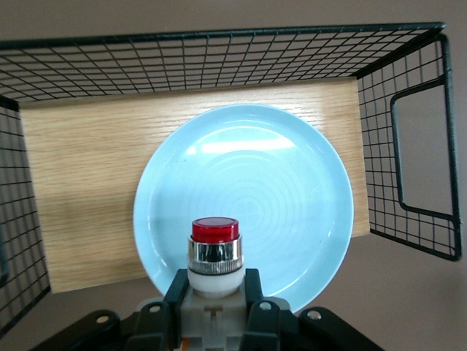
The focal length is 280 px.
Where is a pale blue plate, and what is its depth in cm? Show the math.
Position in the image: (250, 164)
Edges: (137, 189), (352, 218)
Apparent size = sqrt((352 - 137)^2 + (218 - 189)^2) = 217 px
Actual size: about 18.8 cm
Distance from the camera = focal length * actual size / apparent size = 280 * 18.8 / 217 = 24.3 cm
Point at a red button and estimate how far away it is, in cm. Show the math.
Position in the image: (209, 229)
Edges: (193, 230), (238, 230)
Apparent size = 238 - 193 = 45 px
Actual size: about 2.0 cm
Distance from the camera = focal length * actual size / apparent size = 280 * 2.0 / 45 = 12.4 cm
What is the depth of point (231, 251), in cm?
12.3
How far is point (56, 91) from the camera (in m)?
0.222
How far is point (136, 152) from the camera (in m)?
0.242
